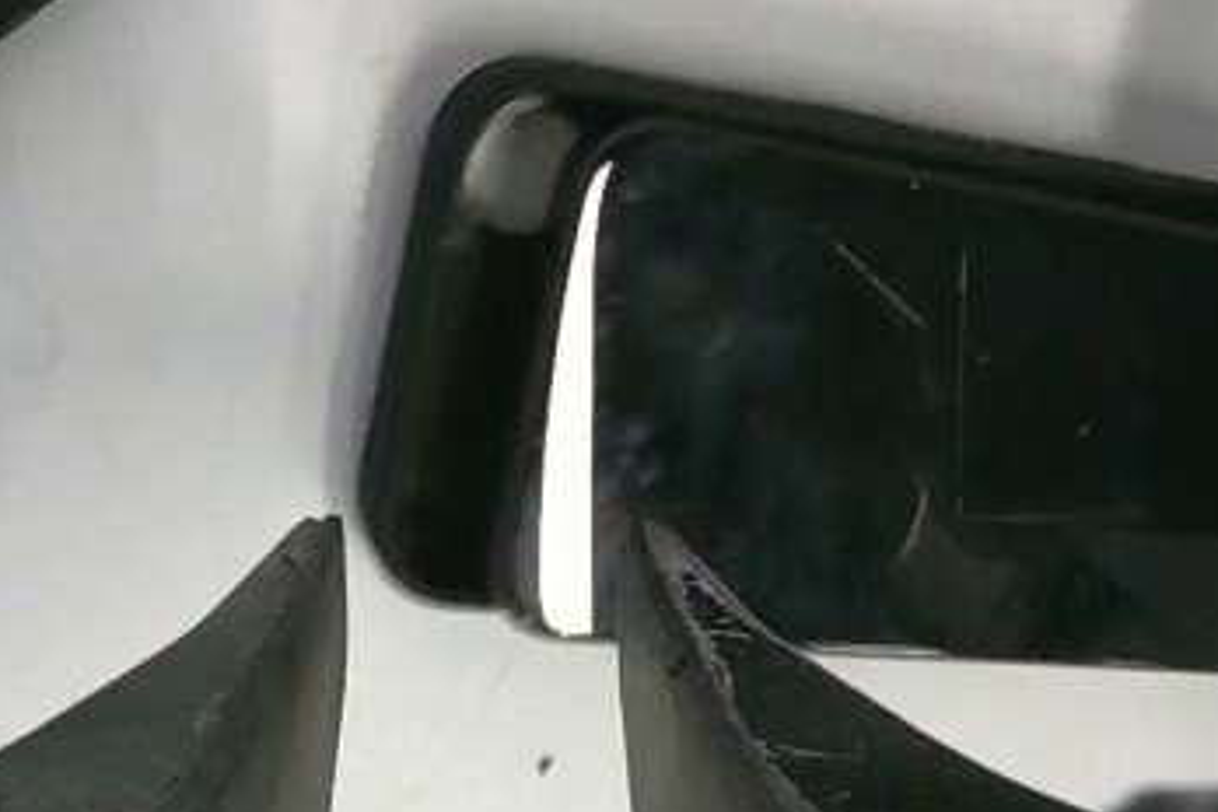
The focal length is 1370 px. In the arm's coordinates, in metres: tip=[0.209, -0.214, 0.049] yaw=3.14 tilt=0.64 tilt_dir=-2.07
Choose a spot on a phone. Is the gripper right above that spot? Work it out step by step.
Phone: at (943, 418)
Going straight down, the gripper lands at: (402, 429)
Offset right in the image ≈ 0.078 m
Offset up in the image ≈ -0.006 m
Image right, in the arm's axes = (cos(yaw), sin(yaw)) = (cos(3.14), sin(3.14)) = (-1.000, 0.002)
Image up, in the arm's axes = (-sin(yaw), cos(yaw)) = (-0.002, -1.000)
Move = offset right * image right + offset up * image up = 0.078 * (-1.000, 0.002) + (-0.006) * (-0.002, -1.000) = (-0.078, 0.006) m
Target = tip + move = (0.209, -0.214) + (-0.078, 0.006) = (0.131, -0.208) m
Distance to move = sqrt((-0.078)^2 + 0.006^2) = 0.078 m
Lined up (within 0.02 m)? 0.078 >= 0.02, so no
